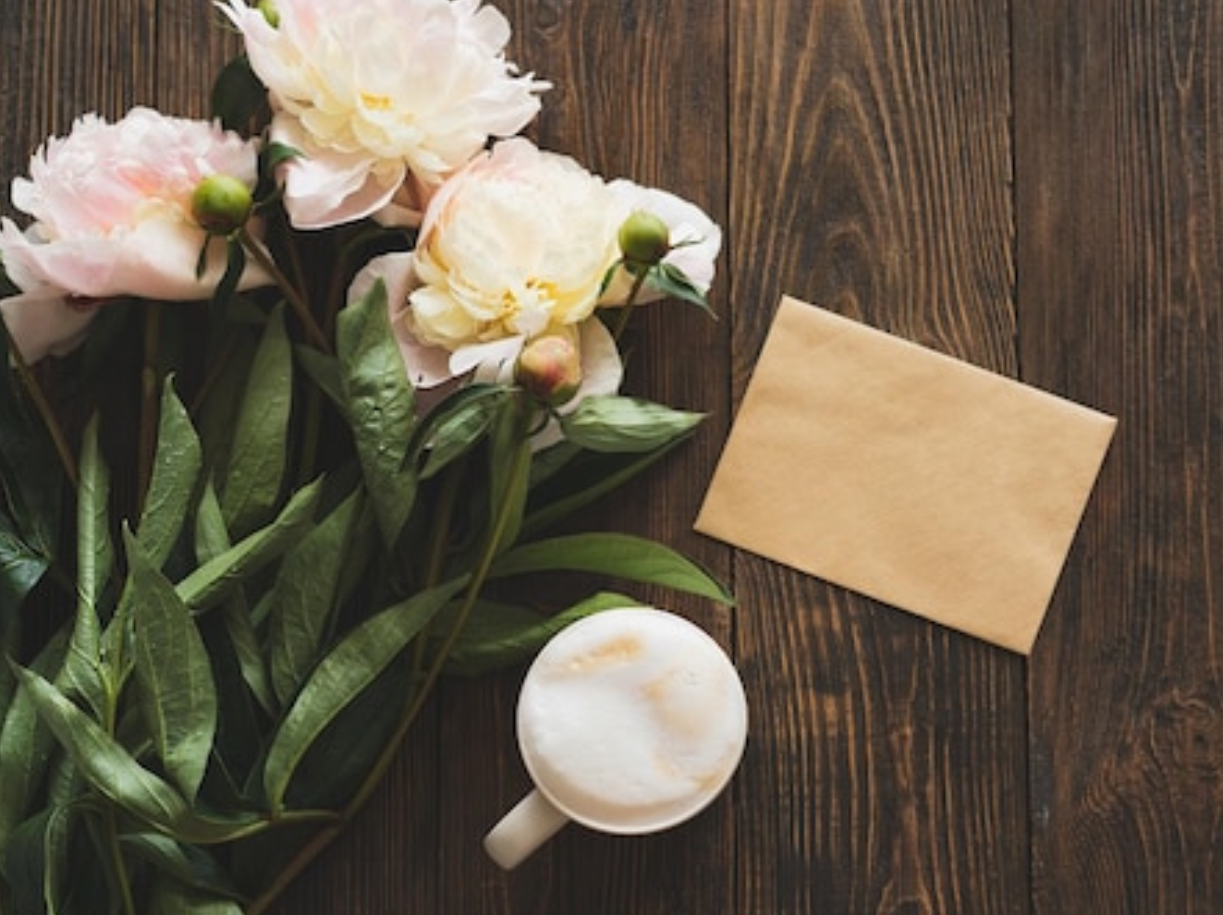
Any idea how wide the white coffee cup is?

3.6 inches.

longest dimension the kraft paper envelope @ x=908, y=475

6.0 inches.

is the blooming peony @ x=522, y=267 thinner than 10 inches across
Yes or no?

Yes.

